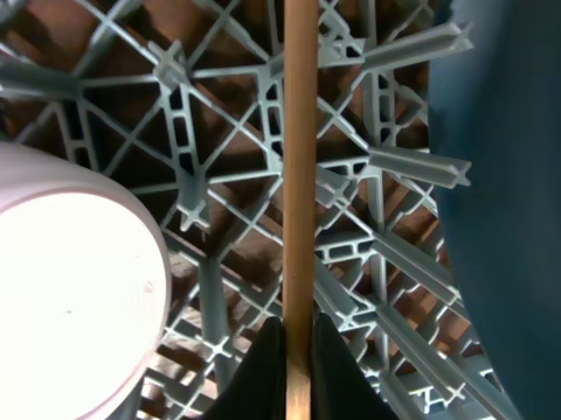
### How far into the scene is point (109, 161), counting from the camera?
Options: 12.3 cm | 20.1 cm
20.1 cm

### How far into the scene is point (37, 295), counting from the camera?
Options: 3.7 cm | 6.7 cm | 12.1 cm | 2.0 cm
12.1 cm

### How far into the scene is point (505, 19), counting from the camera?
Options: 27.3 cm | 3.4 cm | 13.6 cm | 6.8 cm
13.6 cm

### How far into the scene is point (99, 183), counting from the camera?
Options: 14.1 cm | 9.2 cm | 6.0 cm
14.1 cm

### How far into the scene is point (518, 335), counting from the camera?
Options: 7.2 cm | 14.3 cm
14.3 cm

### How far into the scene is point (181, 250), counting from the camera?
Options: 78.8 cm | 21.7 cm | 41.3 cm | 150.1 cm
21.7 cm

